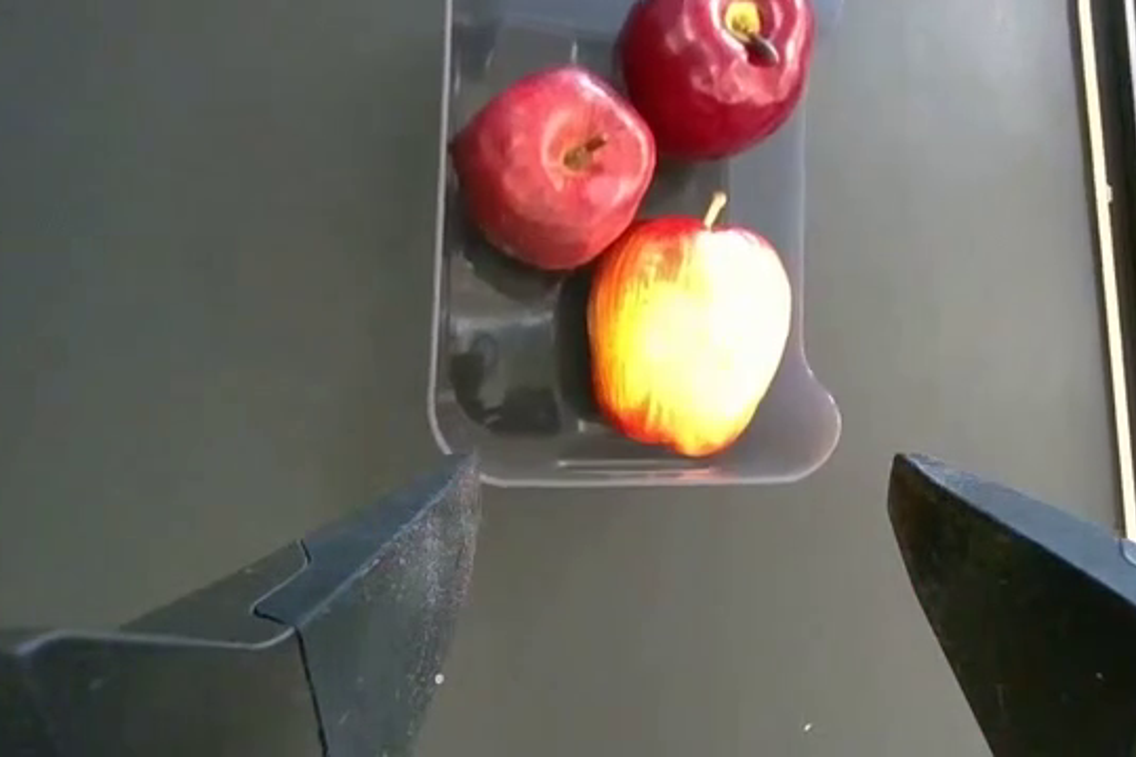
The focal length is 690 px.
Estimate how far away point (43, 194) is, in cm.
24.4
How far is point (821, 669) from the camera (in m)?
0.338
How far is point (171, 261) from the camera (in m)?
0.254
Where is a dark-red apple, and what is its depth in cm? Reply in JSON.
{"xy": [554, 148], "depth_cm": 21.6}
